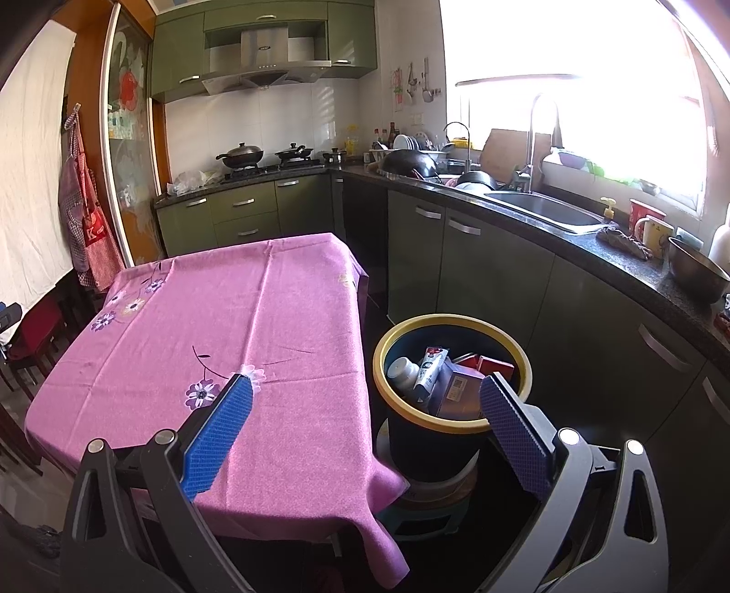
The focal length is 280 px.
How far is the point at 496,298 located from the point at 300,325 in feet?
1.768

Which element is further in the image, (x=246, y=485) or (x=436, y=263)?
(x=436, y=263)

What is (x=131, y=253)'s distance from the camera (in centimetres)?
112.6

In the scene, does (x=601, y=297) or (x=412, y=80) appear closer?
(x=601, y=297)

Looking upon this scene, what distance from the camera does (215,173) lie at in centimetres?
182.4

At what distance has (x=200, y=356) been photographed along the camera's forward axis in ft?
1.087

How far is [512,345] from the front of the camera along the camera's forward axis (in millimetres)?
391

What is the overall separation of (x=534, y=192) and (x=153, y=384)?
4.097 feet

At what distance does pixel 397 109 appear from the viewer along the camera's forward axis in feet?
5.634

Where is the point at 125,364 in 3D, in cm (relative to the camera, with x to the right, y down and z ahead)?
(-35.9, 9.6, 30.6)

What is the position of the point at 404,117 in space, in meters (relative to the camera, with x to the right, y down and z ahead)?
(0.299, -1.311, 1.685)

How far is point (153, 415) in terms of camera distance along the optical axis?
0.240 metres

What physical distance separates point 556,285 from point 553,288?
0.010m

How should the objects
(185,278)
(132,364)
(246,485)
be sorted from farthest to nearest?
(185,278), (132,364), (246,485)

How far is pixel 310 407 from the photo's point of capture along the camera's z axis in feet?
0.877

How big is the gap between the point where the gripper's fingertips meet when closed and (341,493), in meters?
0.134

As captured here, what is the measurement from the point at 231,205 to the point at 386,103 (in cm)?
138.2

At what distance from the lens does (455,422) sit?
0.285 meters

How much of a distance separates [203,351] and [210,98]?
2.346 m

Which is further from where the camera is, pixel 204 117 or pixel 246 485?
pixel 204 117

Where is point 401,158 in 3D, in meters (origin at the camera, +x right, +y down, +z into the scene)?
(0.180, -0.657, 1.167)

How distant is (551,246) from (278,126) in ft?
7.345

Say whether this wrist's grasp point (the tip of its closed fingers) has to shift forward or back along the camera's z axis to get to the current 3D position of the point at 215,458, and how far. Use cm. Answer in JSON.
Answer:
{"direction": "back", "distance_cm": 5.7}

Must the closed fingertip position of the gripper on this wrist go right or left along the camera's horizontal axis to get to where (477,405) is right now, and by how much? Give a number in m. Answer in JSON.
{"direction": "right", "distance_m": 0.144}

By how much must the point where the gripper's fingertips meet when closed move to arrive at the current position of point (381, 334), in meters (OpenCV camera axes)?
(0.094, 0.127, 1.260)

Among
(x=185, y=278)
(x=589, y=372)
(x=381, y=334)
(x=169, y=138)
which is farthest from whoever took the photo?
(x=169, y=138)

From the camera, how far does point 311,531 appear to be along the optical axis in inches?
6.81
